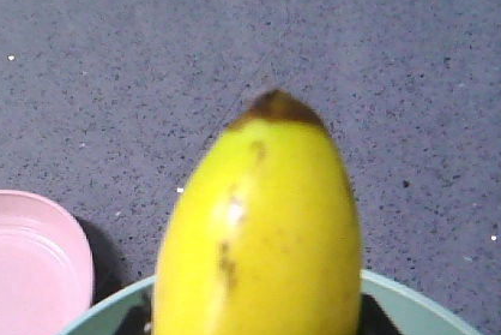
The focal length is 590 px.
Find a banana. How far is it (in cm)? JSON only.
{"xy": [259, 286], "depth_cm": 8.9}
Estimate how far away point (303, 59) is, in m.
0.453
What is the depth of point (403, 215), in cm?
33.5
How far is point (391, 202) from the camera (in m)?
0.343
